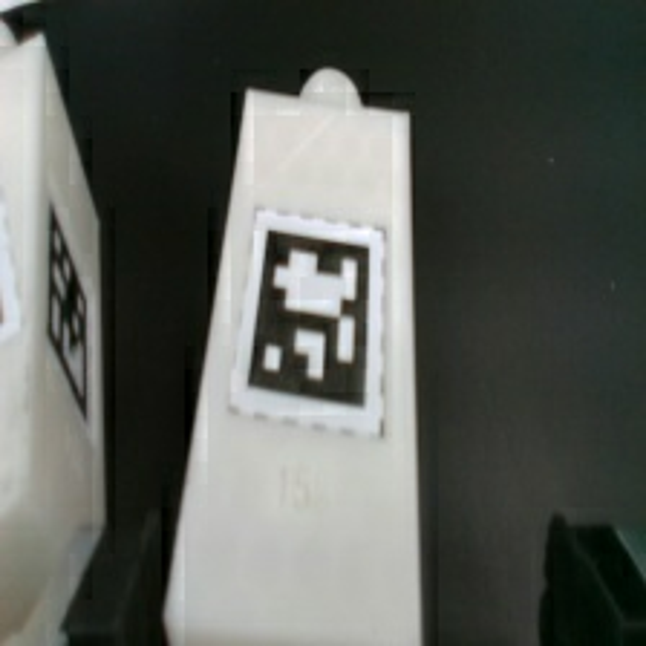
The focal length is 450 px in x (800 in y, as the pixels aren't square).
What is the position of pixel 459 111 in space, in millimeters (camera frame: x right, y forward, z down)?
(44, 152, -39)

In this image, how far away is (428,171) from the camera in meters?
0.142

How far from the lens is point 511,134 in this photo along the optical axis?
14.9 cm

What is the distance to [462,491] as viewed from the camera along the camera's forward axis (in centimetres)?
10.8

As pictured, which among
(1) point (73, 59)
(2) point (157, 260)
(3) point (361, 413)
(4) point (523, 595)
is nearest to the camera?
(3) point (361, 413)

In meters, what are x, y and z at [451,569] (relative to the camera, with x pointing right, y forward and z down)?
(0.027, 0.101, 0.031)

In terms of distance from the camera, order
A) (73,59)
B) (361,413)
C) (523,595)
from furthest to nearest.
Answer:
1. (73,59)
2. (523,595)
3. (361,413)

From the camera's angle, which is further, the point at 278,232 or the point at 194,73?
the point at 194,73

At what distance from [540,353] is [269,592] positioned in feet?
0.288

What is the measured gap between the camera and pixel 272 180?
0.299ft

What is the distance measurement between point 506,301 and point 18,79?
12.1cm

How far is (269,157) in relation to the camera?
0.306ft

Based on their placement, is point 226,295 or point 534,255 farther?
point 534,255

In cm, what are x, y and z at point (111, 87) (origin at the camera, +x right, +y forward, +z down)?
(-7.0, 14.7, -4.2)

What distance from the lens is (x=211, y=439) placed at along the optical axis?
0.072 metres

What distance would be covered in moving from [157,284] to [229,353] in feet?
0.179

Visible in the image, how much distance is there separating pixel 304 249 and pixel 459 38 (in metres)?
0.106

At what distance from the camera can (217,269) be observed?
0.126m

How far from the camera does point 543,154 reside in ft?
0.482

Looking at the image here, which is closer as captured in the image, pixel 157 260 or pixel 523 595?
pixel 523 595

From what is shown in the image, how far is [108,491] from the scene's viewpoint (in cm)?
10.4

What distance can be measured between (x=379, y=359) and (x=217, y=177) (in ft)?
0.252
